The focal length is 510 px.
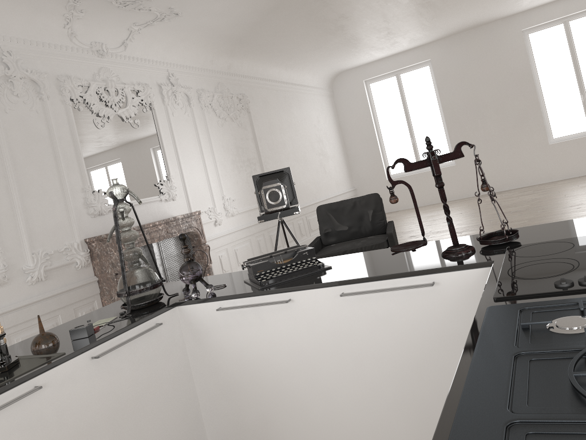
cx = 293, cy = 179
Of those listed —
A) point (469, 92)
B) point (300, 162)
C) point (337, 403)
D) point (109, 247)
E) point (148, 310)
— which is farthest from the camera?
point (469, 92)

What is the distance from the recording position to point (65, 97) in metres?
5.72

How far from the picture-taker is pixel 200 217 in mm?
6662

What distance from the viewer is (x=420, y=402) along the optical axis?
1935 mm

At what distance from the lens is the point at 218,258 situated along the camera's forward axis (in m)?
7.60

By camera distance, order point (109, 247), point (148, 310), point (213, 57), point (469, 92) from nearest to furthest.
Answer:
point (148, 310) < point (109, 247) < point (213, 57) < point (469, 92)

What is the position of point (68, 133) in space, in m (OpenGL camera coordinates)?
(-2.52, 0.52, -5.67)

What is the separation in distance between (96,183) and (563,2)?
10.3 m

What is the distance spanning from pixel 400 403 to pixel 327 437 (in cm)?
38

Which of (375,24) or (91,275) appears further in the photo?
(375,24)

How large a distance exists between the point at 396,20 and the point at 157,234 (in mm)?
6156

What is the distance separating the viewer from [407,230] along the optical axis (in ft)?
29.9

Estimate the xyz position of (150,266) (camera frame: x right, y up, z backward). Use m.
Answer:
(-1.83, -1.12, -6.49)

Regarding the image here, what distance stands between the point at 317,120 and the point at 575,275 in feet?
35.6

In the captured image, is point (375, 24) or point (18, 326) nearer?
point (18, 326)

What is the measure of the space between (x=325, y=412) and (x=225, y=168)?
251 inches

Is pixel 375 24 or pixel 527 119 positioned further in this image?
pixel 527 119

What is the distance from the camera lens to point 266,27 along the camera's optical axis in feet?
26.5

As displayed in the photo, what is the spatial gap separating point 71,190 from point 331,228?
298 centimetres

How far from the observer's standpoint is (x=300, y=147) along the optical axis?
10930mm

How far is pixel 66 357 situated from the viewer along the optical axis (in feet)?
6.11

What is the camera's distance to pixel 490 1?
382 inches

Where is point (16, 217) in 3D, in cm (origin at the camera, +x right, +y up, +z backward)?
(-269, -37, -492)
